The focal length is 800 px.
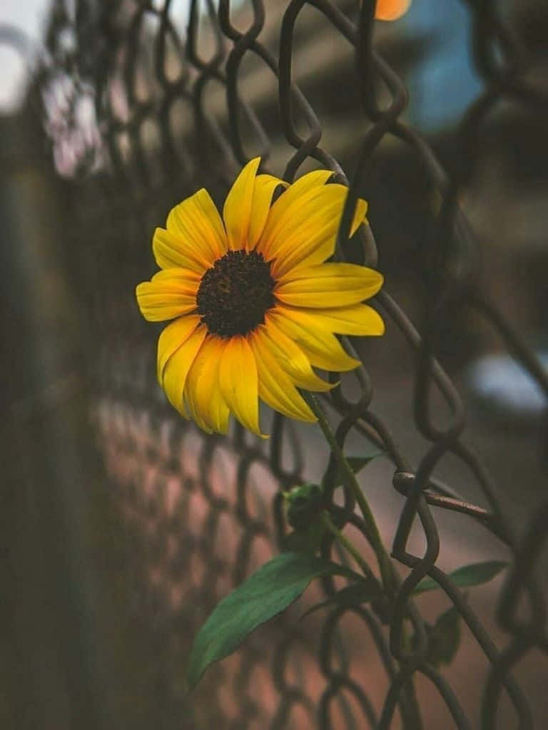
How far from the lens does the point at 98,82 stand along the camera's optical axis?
65 cm

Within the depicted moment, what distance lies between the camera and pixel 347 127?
2750 millimetres

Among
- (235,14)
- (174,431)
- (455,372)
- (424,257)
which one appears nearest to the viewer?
(424,257)

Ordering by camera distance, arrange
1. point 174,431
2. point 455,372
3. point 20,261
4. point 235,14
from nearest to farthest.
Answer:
point 235,14
point 174,431
point 20,261
point 455,372

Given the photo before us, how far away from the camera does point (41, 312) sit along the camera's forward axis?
86 centimetres

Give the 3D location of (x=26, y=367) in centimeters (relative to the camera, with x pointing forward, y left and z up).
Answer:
(89, 28, 0)

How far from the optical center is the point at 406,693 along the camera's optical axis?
0.89ft

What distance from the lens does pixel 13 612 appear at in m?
1.15

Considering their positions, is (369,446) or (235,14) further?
(235,14)

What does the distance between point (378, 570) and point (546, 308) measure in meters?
4.45

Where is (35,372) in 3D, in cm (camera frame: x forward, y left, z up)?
(88, 26, -1)

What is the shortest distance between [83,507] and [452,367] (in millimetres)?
3178

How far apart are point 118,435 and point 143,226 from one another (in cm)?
33

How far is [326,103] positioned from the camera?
4219mm

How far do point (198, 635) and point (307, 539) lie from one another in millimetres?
54

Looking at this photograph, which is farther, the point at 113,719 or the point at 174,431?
the point at 113,719

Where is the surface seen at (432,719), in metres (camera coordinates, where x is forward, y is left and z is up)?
(0.51, -0.10, -0.23)

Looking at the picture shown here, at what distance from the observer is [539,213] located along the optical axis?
530cm

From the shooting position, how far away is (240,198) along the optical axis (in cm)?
23

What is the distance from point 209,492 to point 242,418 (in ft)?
1.35

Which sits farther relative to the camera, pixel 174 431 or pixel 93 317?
pixel 93 317

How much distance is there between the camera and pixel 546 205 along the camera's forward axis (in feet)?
17.3

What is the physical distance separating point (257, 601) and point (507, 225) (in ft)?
17.5
